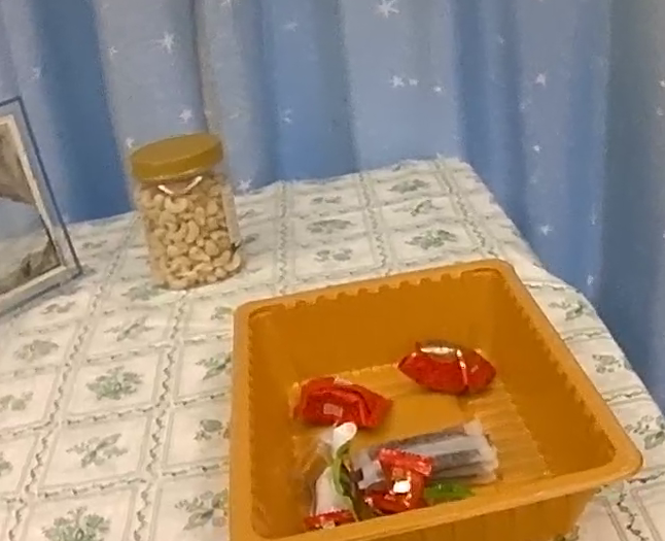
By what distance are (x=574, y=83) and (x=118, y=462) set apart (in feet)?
2.78

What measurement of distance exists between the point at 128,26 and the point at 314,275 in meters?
0.45

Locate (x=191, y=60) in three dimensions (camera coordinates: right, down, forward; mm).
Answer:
(-189, -282, 990)

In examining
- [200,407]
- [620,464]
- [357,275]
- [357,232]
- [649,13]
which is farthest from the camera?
[649,13]

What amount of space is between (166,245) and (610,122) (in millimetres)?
693

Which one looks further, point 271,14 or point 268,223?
point 271,14

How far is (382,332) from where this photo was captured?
59.3 centimetres

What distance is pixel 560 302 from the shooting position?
0.65m

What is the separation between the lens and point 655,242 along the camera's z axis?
3.608 ft

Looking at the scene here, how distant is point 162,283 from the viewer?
796 millimetres

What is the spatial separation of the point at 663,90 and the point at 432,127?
0.33 meters

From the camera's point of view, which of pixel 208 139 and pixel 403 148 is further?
pixel 403 148

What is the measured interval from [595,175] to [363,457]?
2.670 ft

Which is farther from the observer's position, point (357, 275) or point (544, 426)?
point (357, 275)

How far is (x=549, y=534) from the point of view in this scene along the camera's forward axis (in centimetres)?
40.2

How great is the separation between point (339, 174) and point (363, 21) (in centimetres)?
22.7

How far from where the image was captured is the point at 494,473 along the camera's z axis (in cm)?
45.7

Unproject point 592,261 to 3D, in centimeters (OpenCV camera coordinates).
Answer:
(41.8, -2.4, 120.9)

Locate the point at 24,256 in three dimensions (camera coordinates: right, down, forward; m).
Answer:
(-0.337, -0.028, 0.803)

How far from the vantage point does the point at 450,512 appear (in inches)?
14.01

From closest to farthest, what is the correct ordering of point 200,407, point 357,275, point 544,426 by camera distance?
point 544,426, point 200,407, point 357,275

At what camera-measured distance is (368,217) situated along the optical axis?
87.9 centimetres

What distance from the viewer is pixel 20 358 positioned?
0.71 meters
